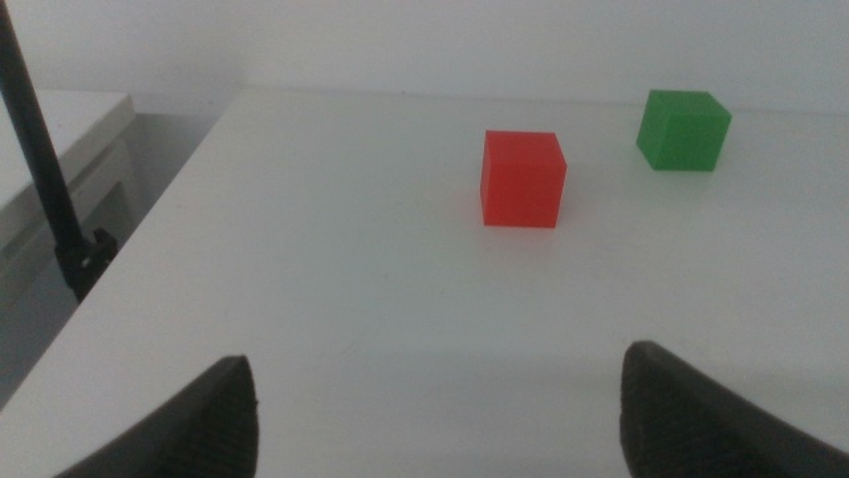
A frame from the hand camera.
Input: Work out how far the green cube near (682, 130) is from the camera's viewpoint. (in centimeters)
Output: 48.4 centimeters
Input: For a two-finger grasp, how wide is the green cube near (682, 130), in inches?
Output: 2.8 inches
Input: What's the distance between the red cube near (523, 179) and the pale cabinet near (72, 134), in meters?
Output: 0.410 meters
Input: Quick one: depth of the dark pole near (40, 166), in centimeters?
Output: 43.6 centimeters
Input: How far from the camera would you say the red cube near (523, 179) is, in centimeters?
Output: 40.4 centimeters
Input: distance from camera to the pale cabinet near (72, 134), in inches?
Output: 21.3 inches
